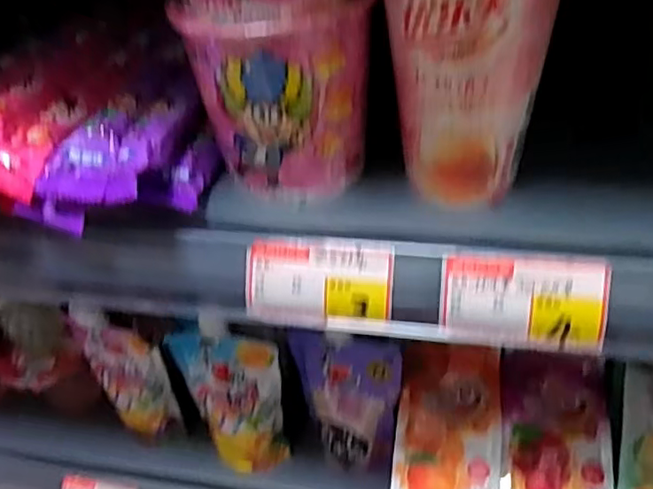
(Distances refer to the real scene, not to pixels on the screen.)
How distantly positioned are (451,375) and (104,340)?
272 millimetres

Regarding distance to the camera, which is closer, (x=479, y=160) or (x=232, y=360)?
(x=479, y=160)

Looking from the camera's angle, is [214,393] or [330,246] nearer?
[330,246]

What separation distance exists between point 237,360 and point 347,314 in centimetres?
17.6

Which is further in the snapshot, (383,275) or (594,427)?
(594,427)

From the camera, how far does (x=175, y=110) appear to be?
31.2cm

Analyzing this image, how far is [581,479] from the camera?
0.43 m

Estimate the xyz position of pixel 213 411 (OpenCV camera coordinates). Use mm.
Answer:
(-88, 130, 476)

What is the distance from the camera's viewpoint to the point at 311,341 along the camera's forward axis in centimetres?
43.7

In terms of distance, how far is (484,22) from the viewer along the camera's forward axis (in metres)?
0.23

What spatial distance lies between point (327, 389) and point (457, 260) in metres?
0.20

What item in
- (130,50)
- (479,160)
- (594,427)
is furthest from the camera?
(594,427)

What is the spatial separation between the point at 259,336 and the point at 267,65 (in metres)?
0.23

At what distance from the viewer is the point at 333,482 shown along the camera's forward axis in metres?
0.50

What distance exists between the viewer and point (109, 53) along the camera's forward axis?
0.36 m

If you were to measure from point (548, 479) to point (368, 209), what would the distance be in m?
0.26

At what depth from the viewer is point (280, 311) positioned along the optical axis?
0.997 feet

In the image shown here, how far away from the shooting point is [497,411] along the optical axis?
455mm

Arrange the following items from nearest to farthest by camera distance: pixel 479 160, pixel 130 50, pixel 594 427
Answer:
pixel 479 160
pixel 130 50
pixel 594 427

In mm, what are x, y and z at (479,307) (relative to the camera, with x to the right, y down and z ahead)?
(69, 29, 277)

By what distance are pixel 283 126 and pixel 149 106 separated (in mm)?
81

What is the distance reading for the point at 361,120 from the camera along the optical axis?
0.30 metres

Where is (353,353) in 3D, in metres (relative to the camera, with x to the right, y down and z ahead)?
(0.019, 0.076, 0.426)
